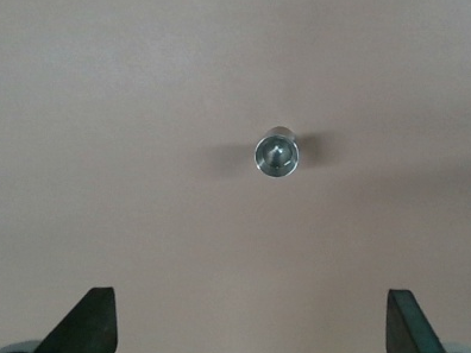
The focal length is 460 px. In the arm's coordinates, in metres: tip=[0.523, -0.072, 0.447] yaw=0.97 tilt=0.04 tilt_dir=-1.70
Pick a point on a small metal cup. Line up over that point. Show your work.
Small metal cup: at (275, 155)
Going straight down, the gripper lands at: (283, 166)
Offset right in the image ≈ -0.009 m
Offset up in the image ≈ 0.013 m
Image right, in the arm's axes = (cos(yaw), sin(yaw)) = (cos(0.97), sin(0.97)) = (0.565, 0.825)
Image up, in the arm's axes = (-sin(yaw), cos(yaw)) = (-0.825, 0.565)
Move = offset right × image right + offset up × image up = -0.009 × (0.565, 0.825) + 0.013 × (-0.825, 0.565) = (-0.016, 0.000) m
Goal = tip + move = (0.523, -0.072) + (-0.016, 0.000) = (0.507, -0.072) m
Distance to move = √((-0.016)² + 0.000²) = 0.016 m
Lined up already (within 0.02 m)? 0.016 < 0.02, so yes
